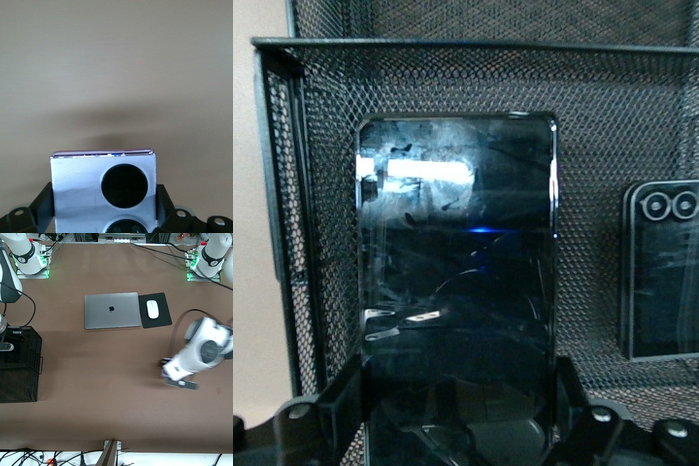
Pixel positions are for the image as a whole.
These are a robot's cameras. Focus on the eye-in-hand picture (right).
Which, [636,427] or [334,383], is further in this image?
[334,383]

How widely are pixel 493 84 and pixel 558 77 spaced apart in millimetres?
30

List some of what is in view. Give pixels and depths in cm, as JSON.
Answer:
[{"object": "long slim black slab phone", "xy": [457, 292], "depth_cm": 13.3}]

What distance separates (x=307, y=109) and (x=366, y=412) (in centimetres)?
12.3

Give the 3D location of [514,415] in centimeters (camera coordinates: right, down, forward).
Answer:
(1.7, 6.6, 13.5)

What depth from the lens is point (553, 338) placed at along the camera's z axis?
133 mm

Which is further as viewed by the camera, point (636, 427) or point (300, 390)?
point (300, 390)

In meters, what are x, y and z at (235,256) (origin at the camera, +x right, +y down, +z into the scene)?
(-0.178, 0.018, 0.299)

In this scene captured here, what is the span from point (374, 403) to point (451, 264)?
0.058 m

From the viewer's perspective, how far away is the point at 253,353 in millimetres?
312

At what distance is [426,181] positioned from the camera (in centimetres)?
13.0

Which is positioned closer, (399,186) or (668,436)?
(668,436)

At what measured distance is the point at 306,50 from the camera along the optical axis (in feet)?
0.445

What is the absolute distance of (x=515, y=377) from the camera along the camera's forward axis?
5.27 inches

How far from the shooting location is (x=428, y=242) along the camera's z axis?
0.132 metres

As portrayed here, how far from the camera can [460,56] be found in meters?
0.137

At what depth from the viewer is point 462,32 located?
273 mm

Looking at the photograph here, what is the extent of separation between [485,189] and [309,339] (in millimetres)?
105
